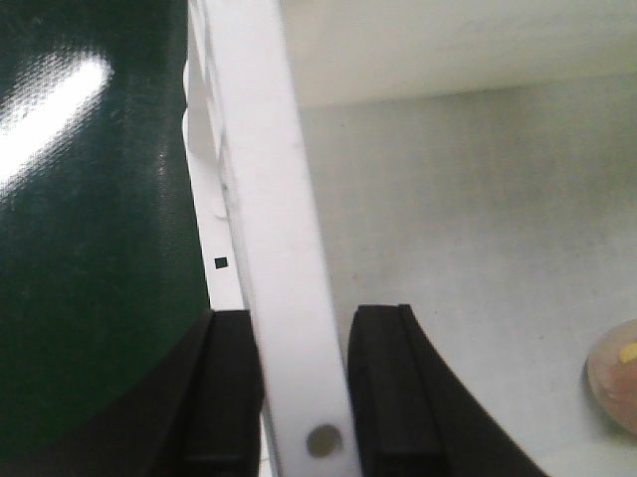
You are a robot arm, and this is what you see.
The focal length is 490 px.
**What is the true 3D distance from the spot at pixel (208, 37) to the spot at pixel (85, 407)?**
28.6 centimetres

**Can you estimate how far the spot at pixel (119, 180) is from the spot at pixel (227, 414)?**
25.1 centimetres

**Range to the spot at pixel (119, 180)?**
30.1 centimetres

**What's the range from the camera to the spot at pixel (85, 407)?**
30.8 centimetres

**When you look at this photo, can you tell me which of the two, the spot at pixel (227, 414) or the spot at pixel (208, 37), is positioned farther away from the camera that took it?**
the spot at pixel (208, 37)

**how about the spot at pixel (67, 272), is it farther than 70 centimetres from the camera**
no

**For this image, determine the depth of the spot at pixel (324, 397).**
8.6 centimetres

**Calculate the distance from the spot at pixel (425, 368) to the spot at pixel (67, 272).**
26.4 centimetres

